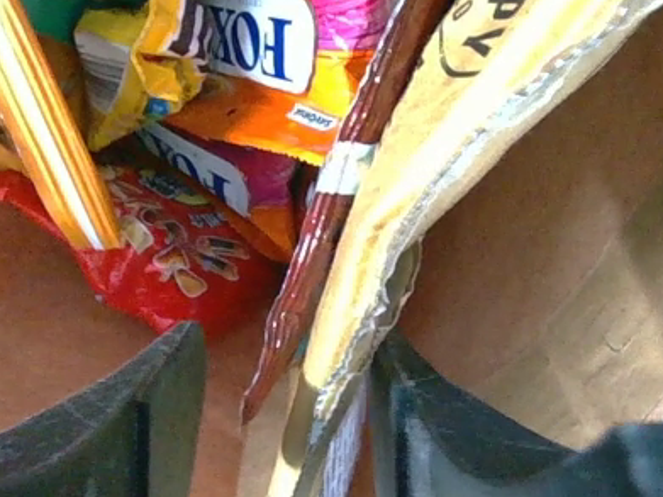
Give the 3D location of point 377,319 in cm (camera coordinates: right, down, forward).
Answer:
(0.8, 1.2, 11.6)

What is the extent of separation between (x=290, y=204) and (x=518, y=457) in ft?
0.77

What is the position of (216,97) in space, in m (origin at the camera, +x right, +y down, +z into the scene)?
(-0.045, -0.058, 0.258)

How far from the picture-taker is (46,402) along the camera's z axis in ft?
0.77

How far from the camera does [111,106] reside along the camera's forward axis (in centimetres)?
23.9

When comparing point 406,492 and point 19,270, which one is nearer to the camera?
point 406,492

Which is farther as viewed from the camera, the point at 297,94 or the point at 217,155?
the point at 217,155

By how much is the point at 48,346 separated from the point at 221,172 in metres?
0.11

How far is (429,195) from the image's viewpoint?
0.10 metres

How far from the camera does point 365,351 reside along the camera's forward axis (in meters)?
0.12

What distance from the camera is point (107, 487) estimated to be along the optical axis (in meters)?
0.08

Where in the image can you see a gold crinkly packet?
(545, 16)

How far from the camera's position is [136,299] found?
0.27 metres

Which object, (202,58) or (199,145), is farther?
(199,145)

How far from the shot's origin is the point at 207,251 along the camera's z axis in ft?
0.96

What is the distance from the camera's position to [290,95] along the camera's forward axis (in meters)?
0.23

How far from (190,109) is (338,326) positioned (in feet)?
0.58

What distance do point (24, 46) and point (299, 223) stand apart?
0.15 metres
